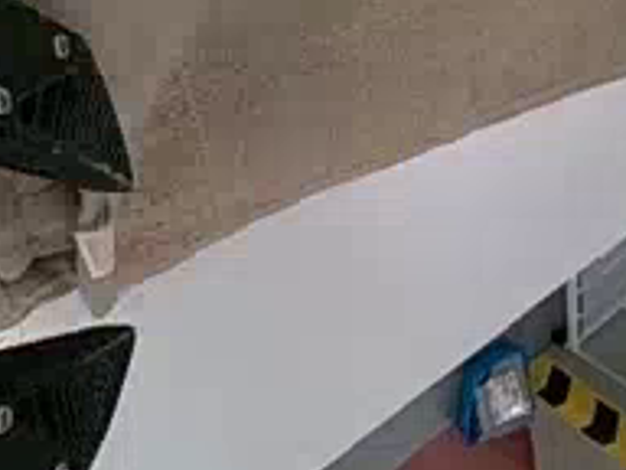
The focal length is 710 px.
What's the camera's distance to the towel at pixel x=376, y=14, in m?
~0.318 m
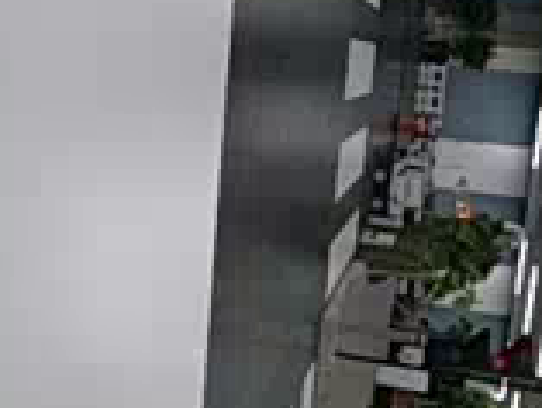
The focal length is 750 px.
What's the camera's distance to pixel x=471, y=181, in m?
~11.466 m
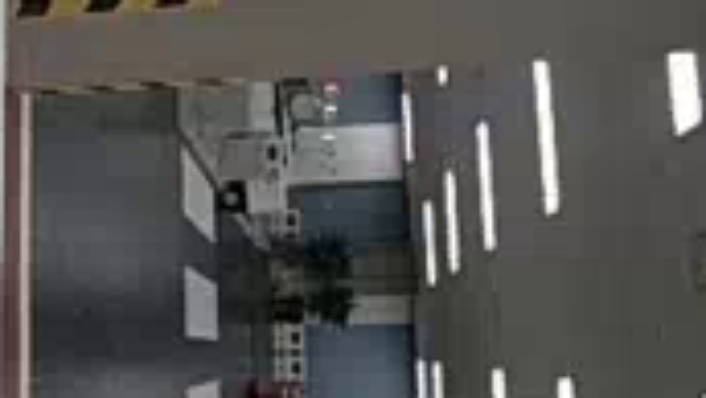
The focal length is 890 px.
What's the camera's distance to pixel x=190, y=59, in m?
~2.721 m
